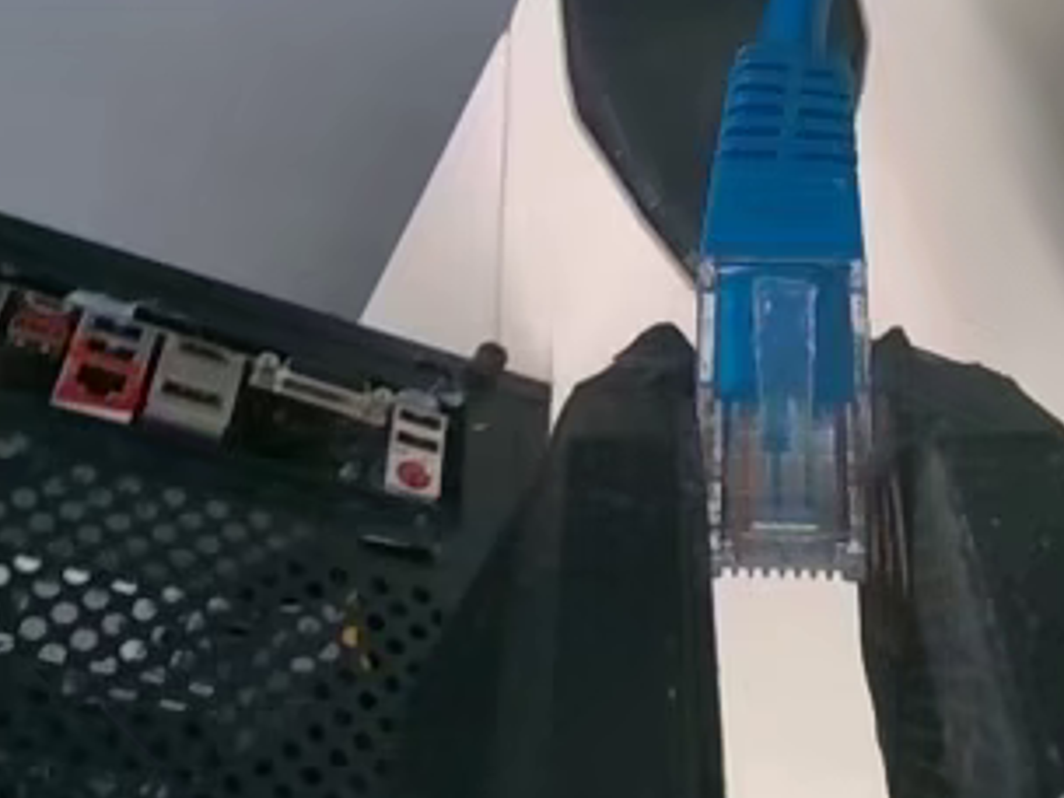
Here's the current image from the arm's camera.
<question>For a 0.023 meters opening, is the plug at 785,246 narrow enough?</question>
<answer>yes</answer>
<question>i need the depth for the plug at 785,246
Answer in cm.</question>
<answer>about 9.3 centimeters</answer>
